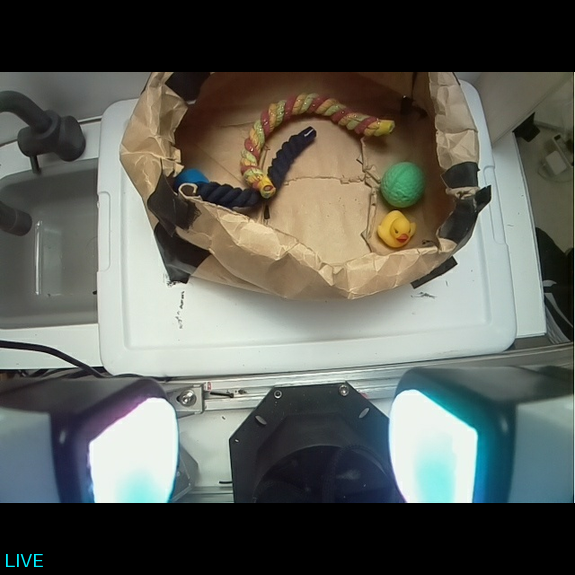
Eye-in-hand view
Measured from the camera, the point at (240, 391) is 305 mm away.
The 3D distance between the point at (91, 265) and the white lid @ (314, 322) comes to 251 mm.
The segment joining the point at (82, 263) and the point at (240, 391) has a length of 222 mm.
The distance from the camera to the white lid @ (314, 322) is 310 mm.
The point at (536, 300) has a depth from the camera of 314 mm.
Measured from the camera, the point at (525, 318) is 313 mm away.
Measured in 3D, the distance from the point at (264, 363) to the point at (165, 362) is 101 mm.
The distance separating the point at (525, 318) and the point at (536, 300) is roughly 26 mm.
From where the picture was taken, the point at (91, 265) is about 317 mm away.
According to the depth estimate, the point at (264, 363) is 305 mm from the camera.
